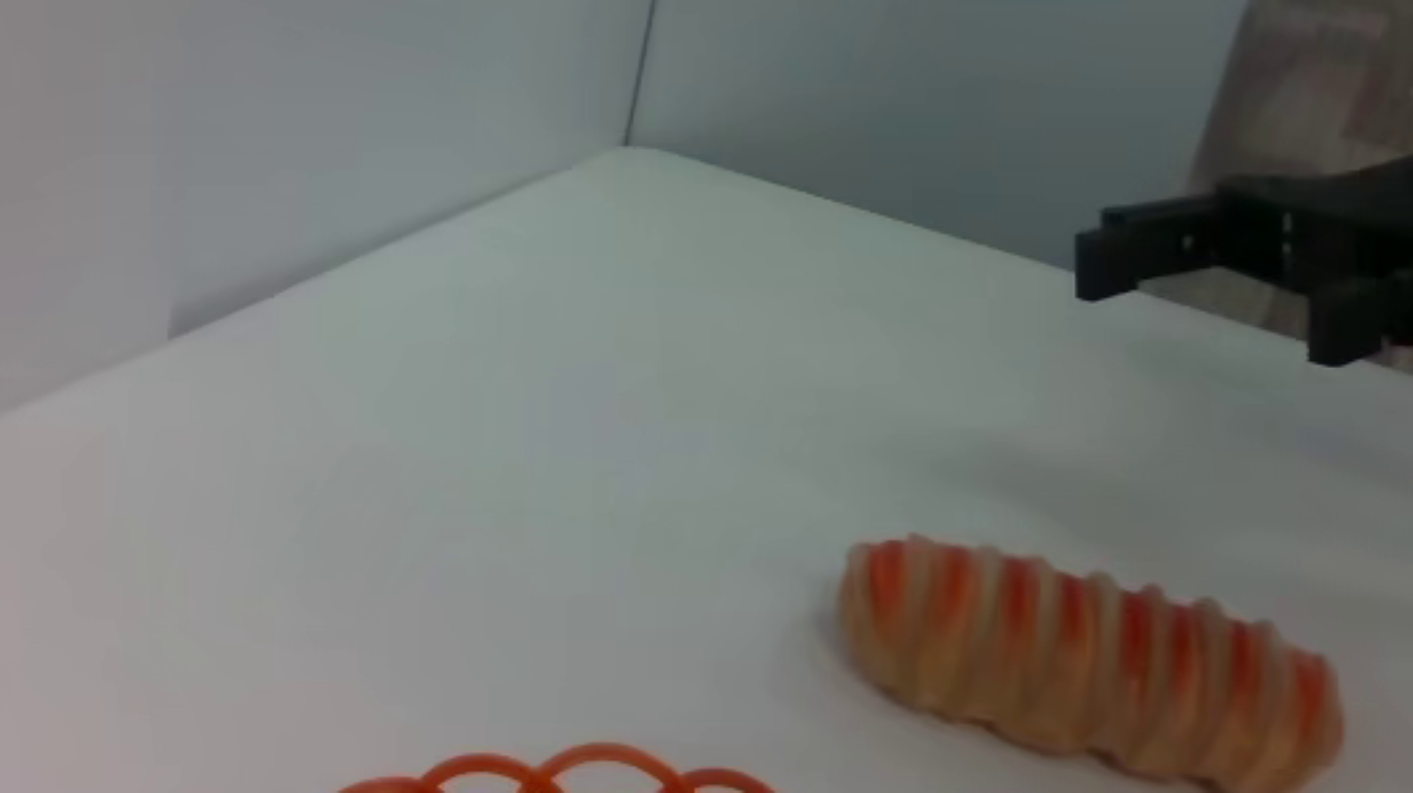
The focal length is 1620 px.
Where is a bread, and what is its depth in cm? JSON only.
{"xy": [1087, 661], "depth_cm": 43.7}
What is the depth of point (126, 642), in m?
0.431
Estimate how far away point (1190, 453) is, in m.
0.648
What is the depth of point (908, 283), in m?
0.780
